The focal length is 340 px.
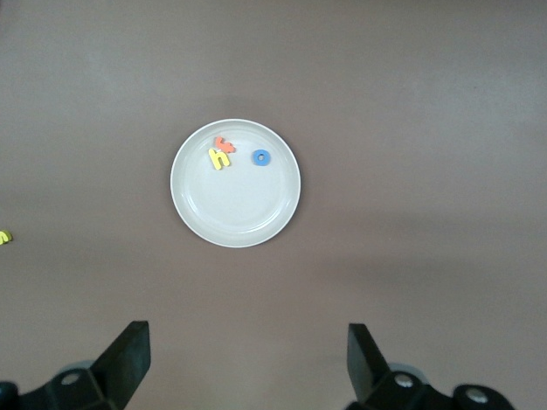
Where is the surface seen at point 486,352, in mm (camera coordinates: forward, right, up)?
(598, 382, -265)

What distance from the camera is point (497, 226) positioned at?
0.55 meters

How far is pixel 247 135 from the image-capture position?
1.698 ft

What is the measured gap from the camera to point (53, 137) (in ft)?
1.73

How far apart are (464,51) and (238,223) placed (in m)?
0.43

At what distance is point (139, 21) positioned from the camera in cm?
49.4

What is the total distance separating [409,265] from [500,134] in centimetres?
25.0

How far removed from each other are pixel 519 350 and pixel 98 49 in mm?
863

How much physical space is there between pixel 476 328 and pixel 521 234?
18.0cm

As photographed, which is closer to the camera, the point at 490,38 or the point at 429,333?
the point at 490,38

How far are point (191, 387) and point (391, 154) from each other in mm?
542

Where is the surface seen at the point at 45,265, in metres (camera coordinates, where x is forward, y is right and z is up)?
(0.570, -0.388, -0.103)

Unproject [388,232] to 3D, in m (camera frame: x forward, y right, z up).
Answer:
(0.556, 0.189, -0.046)

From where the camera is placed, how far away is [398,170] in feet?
1.76

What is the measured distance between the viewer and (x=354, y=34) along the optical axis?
49.6 cm

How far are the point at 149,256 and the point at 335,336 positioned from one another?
351 millimetres

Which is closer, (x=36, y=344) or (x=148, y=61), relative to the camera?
(x=148, y=61)

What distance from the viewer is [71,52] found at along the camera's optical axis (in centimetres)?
50.2

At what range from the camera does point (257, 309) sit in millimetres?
584

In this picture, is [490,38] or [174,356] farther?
[174,356]

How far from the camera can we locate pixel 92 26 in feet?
1.62
